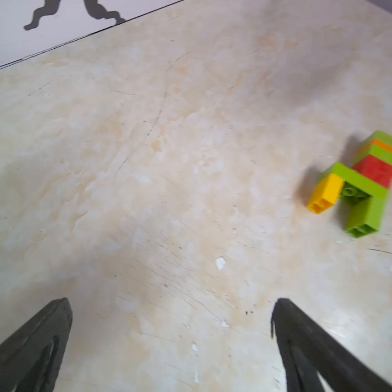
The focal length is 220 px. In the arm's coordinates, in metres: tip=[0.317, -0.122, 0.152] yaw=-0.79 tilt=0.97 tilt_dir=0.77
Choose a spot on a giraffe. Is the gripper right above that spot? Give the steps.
Giraffe: pixel (361, 183)
Going straight down, the gripper lands at: (165, 314)
Offset right in the picture: about 0.226 m
Offset up in the picture: about 0.125 m
Picture right, in the arm's axes = (cos(yaw), sin(yaw)) = (cos(-0.79), sin(-0.79)) = (0.704, -0.710)
Picture up, in the arm's axes = (-sin(yaw), cos(yaw)) = (0.710, 0.704)
Move = offset right * picture right + offset up * picture up = 0.226 * (0.704, -0.710) + 0.125 * (0.710, 0.704) = (0.248, -0.072) m
Target = tip + move = (0.317, -0.122) + (0.248, -0.072) = (0.565, -0.194) m
Distance to move = sqrt(0.248^2 + (-0.072)^2) = 0.258 m
Lined up (within 0.02 m)? 0.258 >= 0.02, so no
